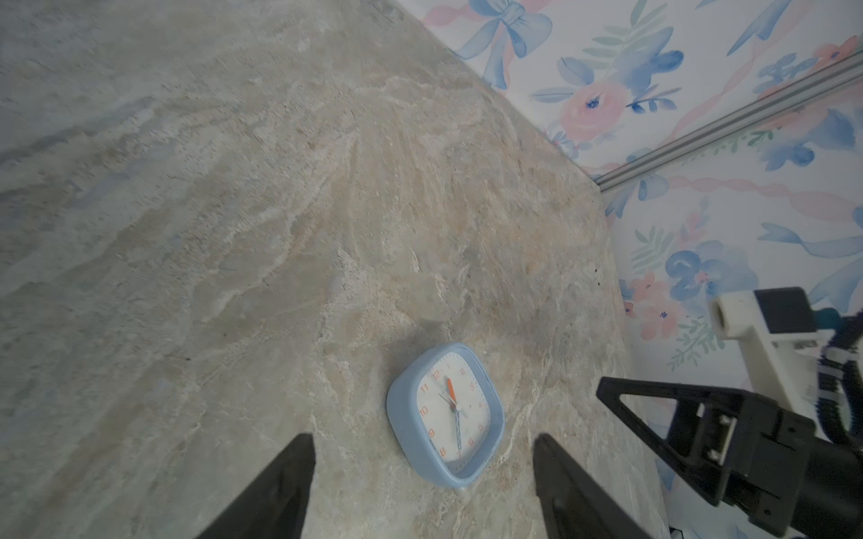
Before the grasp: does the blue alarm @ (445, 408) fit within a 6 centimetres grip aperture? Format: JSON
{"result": false}

